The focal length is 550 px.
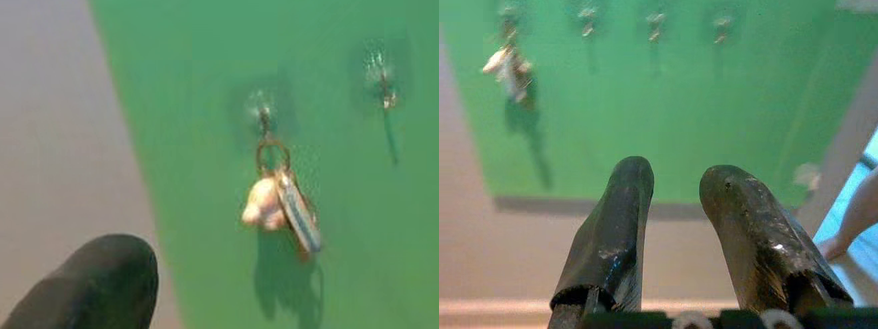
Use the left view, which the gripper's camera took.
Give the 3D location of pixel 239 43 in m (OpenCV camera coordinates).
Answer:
(0.014, -0.080, 0.370)

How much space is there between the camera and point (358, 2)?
1.246ft

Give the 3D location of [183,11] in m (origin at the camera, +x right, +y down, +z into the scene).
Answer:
(-0.022, -0.097, 0.357)

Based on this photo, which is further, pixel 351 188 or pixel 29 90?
pixel 351 188

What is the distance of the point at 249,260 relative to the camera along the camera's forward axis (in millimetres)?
419

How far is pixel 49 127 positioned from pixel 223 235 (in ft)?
0.468

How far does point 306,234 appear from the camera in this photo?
0.365 metres

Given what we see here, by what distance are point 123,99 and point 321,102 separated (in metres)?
0.139

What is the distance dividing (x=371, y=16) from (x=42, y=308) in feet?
1.186

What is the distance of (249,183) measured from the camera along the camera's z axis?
1.314 feet

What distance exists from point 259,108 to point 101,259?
12.10 inches

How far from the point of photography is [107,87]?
366 millimetres

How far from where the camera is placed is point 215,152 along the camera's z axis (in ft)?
1.277

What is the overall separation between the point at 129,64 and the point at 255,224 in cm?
13.6

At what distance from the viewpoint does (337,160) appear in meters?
0.411

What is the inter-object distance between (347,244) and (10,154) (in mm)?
259

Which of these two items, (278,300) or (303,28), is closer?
(303,28)

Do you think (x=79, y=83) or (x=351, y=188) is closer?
(x=79, y=83)

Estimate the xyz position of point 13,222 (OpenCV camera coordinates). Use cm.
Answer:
(-14.0, 4.0, 38.5)

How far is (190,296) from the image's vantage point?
1.377 ft

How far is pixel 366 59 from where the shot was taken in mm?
393
